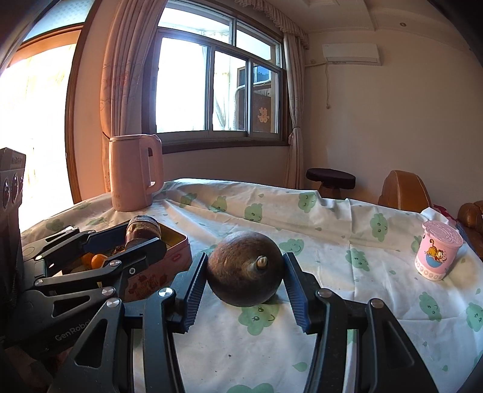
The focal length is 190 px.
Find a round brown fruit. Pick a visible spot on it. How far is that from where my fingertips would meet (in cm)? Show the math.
Where the fingertips would meet: pixel (245, 259), depth ≈ 12.9 cm
Round brown fruit: pixel (245, 269), depth ≈ 9.3 cm
Ahead = object depth − fingertip depth = 9.3 − 12.9 = -3.6 cm
Right of the fingertips ≈ 0.0 cm
Down from the fingertips ≈ -0.5 cm
Distance = √(ahead² + right² + down²) = √((-3.6)² + 0.0² + (-0.5)²) = 3.6 cm
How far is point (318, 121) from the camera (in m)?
2.19
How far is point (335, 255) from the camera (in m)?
0.29
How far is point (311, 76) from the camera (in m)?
2.00
